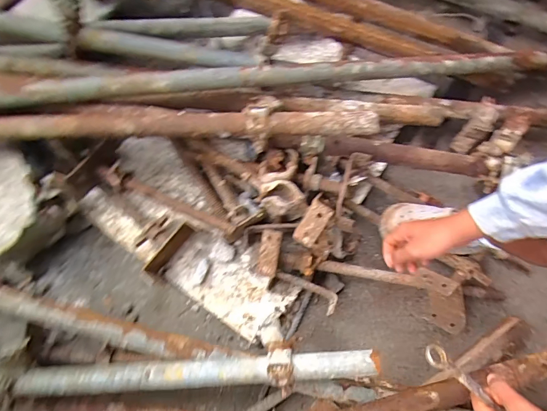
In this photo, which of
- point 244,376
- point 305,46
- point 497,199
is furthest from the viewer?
point 305,46

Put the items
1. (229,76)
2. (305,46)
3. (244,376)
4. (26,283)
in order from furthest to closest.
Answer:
(305,46)
(26,283)
(229,76)
(244,376)

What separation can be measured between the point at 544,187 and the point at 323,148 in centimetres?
47.1

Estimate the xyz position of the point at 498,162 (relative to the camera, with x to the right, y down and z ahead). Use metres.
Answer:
(0.517, -0.099, 0.836)

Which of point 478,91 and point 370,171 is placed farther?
point 478,91

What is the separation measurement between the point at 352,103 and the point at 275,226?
14.03 inches

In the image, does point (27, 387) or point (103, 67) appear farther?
point (103, 67)

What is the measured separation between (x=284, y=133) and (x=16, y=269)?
74.2 cm

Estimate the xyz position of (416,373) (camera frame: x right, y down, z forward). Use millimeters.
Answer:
(353, 414, 897)

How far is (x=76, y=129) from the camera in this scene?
0.754m

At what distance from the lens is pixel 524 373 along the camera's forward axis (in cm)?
74.2

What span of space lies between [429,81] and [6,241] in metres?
1.124

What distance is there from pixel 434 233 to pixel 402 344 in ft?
1.670

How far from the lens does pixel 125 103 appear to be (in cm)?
79.7

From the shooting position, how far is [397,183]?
101.1 centimetres

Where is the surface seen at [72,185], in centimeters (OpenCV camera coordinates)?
(-47.9, -4.8, 86.0)

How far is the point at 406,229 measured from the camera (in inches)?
22.09

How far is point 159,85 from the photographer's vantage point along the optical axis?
0.775 metres

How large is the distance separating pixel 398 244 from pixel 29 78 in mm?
861

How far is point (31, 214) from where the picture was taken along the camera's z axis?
816 mm

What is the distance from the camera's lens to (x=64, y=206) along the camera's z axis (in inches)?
35.10

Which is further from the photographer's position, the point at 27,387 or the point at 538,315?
the point at 538,315

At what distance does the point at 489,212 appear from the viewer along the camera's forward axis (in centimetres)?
46.2
